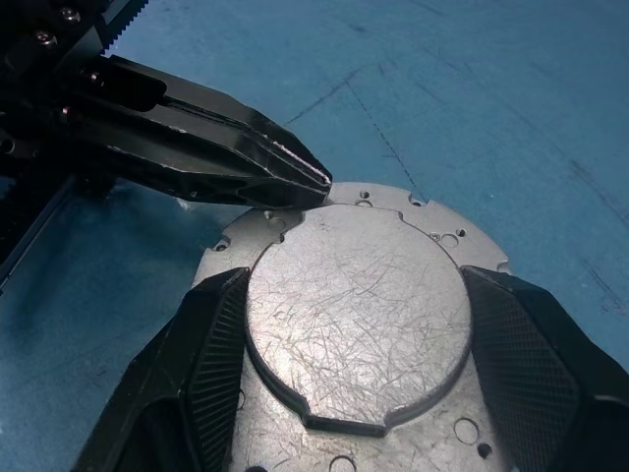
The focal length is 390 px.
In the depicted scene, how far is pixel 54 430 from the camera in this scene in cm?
10.9

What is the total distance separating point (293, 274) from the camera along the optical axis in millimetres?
101

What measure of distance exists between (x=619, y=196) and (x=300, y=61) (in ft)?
0.59

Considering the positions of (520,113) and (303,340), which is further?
(520,113)

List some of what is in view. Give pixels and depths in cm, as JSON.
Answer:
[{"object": "lid", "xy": [360, 318], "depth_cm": 9.4}]

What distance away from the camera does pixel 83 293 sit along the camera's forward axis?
0.13 m

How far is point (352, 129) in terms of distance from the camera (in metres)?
0.19

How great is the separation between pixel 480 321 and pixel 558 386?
0.093 feet

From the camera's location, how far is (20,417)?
110 millimetres

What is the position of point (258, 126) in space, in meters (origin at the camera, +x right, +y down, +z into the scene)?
(-0.014, -0.030, 0.106)

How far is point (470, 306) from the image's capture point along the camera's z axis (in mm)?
96

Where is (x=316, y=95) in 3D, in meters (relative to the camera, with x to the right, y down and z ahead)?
(0.004, -0.075, 0.204)

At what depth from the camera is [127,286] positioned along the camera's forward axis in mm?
136

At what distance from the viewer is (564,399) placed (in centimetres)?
6.3

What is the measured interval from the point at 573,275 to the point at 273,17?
220 mm

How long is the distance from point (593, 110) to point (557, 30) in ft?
0.30

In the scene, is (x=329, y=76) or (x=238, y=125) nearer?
(x=238, y=125)

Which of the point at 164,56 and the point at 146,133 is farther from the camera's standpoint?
the point at 164,56
